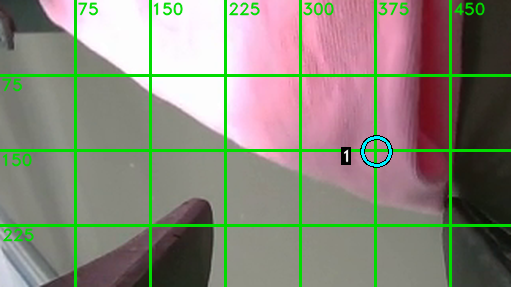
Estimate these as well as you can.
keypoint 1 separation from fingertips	3.0 cm
